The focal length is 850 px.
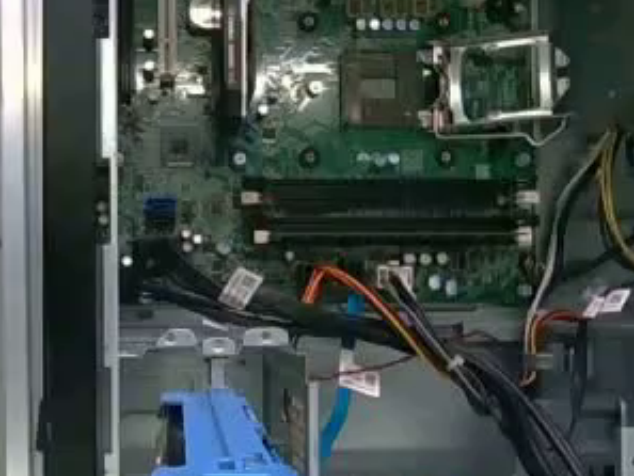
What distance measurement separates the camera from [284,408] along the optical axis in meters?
0.34

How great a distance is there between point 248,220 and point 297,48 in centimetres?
10.2

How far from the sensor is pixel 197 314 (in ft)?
1.32

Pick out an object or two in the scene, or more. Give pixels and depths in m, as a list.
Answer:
- open case (220, 233): 0.461 m

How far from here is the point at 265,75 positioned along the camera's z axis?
47.4cm

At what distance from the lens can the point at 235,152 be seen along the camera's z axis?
46.7cm

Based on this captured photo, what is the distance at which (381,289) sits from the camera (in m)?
0.45

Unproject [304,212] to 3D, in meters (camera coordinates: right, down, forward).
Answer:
(-0.008, -0.013, 0.456)

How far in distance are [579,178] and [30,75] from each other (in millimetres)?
308

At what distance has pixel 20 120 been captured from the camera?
0.47 meters

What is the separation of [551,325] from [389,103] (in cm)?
14.6

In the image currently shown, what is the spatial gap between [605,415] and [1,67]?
0.39 meters

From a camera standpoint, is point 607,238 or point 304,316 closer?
point 304,316

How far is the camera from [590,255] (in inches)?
20.00

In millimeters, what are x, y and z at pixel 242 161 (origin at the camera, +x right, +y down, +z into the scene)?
(-41, -42, 466)

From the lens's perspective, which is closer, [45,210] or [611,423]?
[45,210]

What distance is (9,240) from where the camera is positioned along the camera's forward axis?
0.46m
